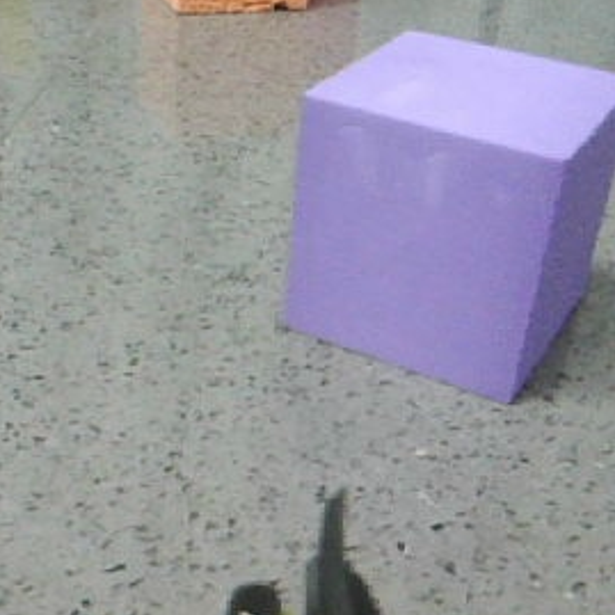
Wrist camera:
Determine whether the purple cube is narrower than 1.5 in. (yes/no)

no

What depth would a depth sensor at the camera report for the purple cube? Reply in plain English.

9.4 in from the camera.

